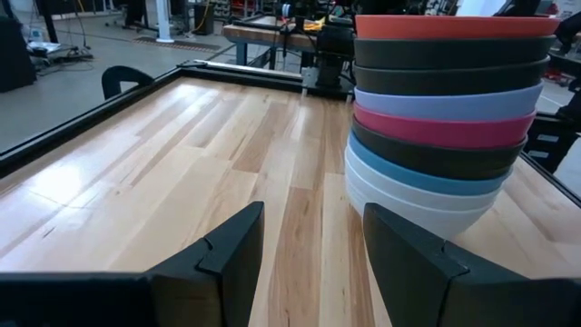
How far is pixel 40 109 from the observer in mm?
2404

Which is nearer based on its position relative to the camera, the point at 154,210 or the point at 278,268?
the point at 278,268

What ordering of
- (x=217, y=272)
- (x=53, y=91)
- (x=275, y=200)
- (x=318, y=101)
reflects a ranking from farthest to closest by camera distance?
(x=53, y=91)
(x=318, y=101)
(x=275, y=200)
(x=217, y=272)

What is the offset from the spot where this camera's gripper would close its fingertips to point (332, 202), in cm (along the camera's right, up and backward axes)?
(3.9, -2.5, -24.8)

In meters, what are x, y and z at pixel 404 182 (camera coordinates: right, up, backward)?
(0.088, -0.013, -0.231)

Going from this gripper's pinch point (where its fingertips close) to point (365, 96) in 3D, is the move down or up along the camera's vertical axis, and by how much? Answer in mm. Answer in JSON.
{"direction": "up", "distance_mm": 73}

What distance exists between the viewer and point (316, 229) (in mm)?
314

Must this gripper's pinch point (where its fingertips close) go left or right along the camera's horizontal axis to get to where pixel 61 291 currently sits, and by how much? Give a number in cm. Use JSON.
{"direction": "left", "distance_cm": 3.7}

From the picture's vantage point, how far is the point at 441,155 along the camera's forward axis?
21.4 centimetres

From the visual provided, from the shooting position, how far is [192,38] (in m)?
5.048

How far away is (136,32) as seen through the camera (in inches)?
199.86

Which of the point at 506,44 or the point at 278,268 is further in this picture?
the point at 278,268

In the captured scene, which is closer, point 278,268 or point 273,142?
point 278,268

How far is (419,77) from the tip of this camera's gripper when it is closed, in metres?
0.141

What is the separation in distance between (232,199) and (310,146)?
0.184 metres

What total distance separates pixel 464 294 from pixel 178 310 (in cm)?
5.1

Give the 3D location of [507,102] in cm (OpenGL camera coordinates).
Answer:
(14.5, 4.3, -19.6)

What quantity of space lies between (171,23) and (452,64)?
5862 mm

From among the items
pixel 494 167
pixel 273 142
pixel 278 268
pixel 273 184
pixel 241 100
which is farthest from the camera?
pixel 241 100

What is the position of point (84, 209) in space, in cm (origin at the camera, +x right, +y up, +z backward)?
(-21.4, -4.5, -30.0)

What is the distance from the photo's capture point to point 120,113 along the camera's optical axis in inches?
19.87

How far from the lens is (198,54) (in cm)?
426.4

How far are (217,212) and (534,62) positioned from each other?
298 millimetres

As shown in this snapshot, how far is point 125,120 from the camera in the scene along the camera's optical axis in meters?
0.483

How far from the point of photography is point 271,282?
25.1cm

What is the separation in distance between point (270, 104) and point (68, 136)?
0.355 meters
